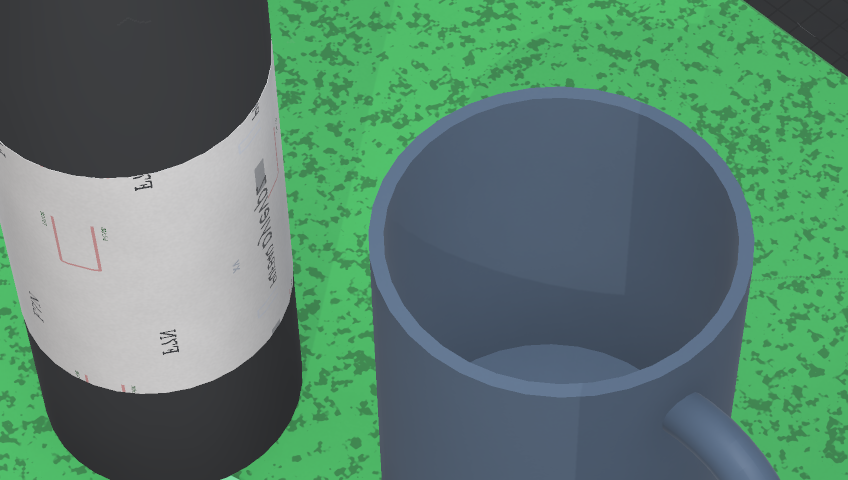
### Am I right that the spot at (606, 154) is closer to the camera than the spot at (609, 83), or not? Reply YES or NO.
YES.

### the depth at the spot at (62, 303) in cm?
54.5 cm.

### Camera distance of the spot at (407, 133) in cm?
65.9 cm.

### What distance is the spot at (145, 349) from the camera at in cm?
55.1 cm.

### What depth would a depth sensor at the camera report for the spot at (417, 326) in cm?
50.9 cm.

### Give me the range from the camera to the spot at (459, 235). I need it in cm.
56.9 cm.

